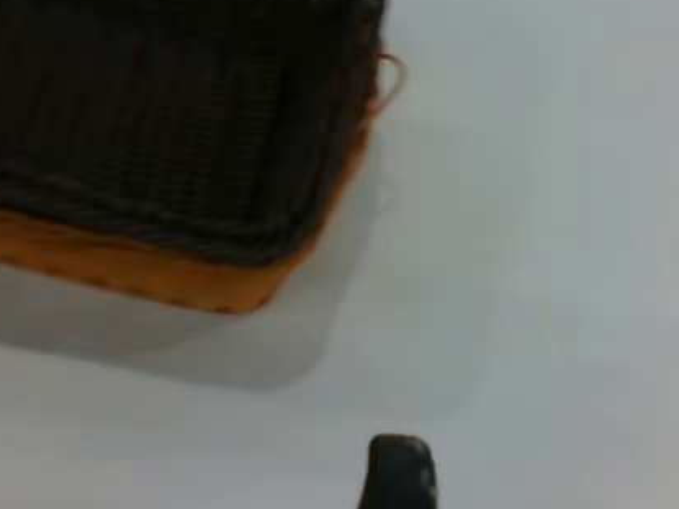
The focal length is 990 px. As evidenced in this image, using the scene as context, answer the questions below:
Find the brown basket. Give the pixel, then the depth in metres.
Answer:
[38, 241], 0.519 metres

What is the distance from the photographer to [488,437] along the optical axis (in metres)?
0.55

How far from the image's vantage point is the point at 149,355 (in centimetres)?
56.6

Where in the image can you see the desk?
(612,241)

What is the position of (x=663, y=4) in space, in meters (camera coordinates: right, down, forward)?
(0.238, -0.185, 0.742)

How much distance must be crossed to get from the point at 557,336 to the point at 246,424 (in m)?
0.19

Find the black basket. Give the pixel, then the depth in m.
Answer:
(87,77), 0.633 m

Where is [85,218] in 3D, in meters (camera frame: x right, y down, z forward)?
(-0.119, -0.017, 0.464)

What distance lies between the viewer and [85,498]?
519 millimetres

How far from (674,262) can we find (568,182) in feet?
0.27

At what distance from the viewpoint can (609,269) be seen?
61.2 centimetres

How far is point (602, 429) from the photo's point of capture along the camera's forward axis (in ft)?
1.82

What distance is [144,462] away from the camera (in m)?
0.53

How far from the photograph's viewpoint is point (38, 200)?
18.13 inches

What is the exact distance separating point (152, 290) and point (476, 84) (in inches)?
10.94

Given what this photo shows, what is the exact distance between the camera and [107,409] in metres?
0.55

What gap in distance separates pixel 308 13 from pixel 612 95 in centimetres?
22.2
